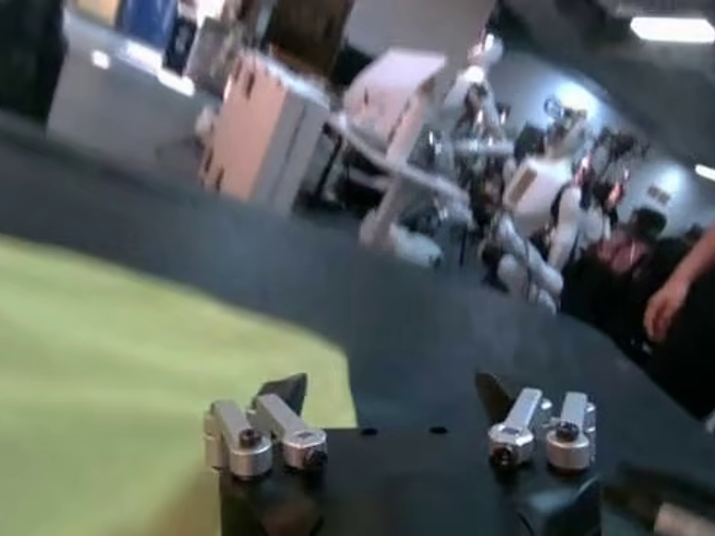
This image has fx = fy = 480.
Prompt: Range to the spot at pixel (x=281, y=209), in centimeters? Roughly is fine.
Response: Around 125 centimeters.

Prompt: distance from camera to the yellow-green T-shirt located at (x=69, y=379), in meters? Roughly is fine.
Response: About 0.24 meters from the camera.

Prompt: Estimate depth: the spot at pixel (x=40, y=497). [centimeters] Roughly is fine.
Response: That's 18 centimeters.

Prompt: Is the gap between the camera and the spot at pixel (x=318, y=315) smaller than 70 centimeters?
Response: yes

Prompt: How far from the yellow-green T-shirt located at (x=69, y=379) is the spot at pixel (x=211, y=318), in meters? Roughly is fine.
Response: It comes to 0.11 meters.

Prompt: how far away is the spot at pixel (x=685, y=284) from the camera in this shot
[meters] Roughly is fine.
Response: Maybe 1.07 meters.

